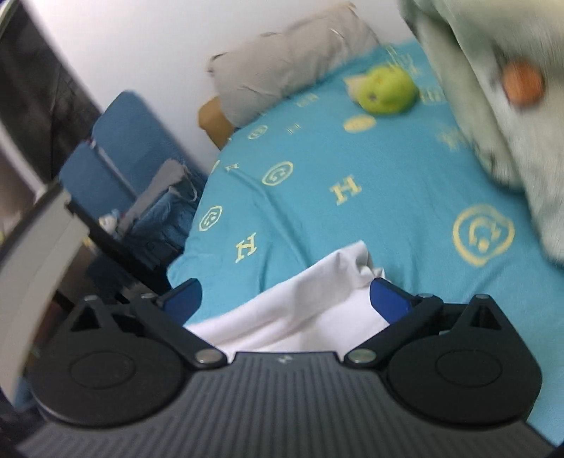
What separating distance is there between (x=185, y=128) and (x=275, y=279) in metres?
1.137

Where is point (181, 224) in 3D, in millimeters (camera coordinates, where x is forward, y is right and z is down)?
(1005, -427, 18)

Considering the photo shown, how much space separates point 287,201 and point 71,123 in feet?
5.541

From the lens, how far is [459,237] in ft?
0.731

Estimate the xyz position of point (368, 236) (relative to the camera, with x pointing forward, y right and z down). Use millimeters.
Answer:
(292, 95, 19)

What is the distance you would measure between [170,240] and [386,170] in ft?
3.119

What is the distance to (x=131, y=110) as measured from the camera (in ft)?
3.539

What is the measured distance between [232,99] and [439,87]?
2.550 ft

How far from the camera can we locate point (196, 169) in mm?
1327

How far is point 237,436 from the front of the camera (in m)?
0.033

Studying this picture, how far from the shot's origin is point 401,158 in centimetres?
37.0

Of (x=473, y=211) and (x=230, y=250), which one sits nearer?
(x=473, y=211)

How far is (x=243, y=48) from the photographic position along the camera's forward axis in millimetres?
905

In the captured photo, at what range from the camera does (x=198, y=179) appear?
1.191 metres

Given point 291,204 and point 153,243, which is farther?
point 153,243

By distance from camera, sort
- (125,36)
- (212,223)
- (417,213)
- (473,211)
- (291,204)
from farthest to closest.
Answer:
(125,36)
(212,223)
(291,204)
(417,213)
(473,211)

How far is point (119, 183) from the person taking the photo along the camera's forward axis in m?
1.283

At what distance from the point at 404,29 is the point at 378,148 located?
3.465ft

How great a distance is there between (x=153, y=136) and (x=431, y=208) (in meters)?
1.293

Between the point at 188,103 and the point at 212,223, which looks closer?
the point at 212,223

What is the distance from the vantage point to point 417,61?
0.600 metres

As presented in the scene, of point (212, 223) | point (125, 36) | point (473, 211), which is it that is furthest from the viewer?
point (125, 36)

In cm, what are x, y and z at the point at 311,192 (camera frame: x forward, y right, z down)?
(42.5, 4.1, -4.4)
